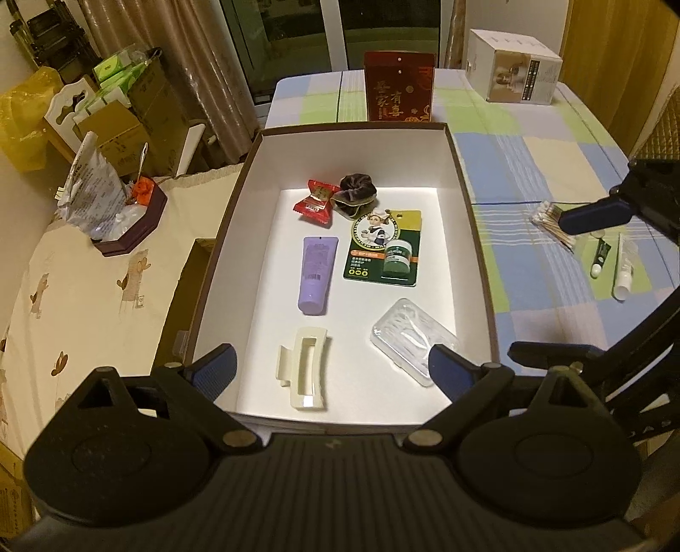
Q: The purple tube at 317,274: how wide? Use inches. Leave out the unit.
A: 1.4
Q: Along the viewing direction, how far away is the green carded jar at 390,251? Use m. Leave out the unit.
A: 0.368
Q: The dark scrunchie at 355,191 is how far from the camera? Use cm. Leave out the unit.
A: 41.0
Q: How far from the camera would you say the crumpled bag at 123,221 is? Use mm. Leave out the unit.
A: 832
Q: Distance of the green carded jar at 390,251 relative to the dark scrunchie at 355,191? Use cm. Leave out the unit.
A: 9.9
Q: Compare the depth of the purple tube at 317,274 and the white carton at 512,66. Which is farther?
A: white carton
